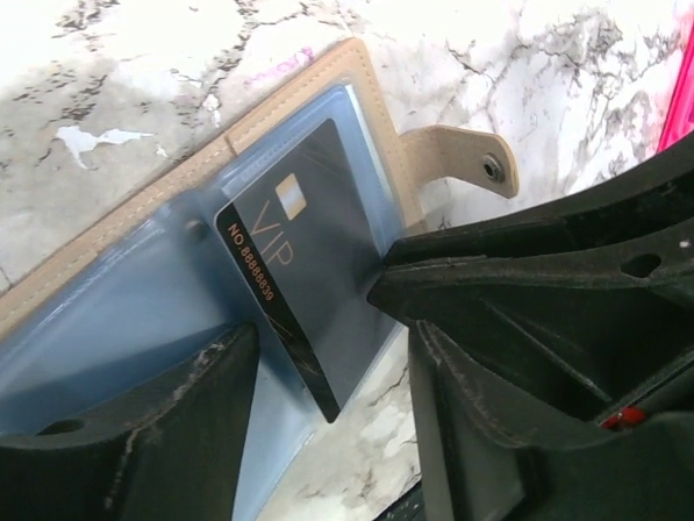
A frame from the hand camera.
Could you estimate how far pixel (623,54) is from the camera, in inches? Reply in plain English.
In camera coordinates, pixel (623,54) has a depth of 12.5in.
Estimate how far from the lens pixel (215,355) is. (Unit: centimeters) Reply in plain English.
From the viewpoint of this photo, pixel (215,355) is 11.2cm away.
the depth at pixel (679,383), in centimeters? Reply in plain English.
Pixel (679,383) is at a depth of 13.3cm.
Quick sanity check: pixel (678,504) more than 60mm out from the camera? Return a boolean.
false
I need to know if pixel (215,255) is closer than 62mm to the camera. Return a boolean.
false
